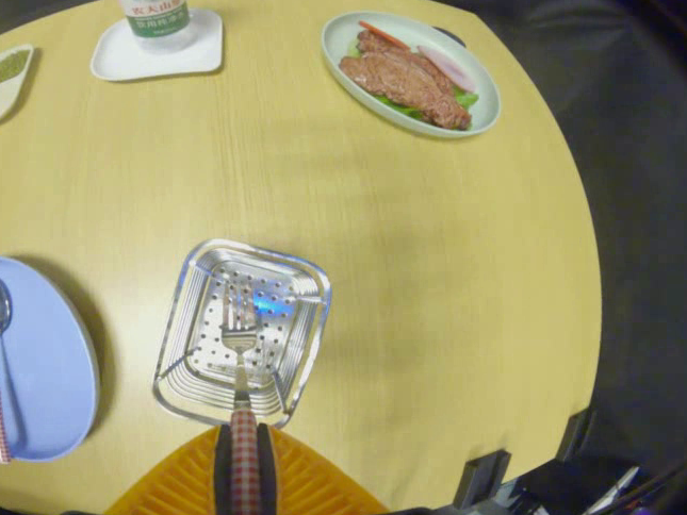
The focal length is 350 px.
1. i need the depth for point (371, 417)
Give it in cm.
26.8
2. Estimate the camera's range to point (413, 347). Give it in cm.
28.6
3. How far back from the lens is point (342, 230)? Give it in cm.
28.6
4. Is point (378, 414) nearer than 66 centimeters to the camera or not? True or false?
True
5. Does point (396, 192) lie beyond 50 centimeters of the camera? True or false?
False
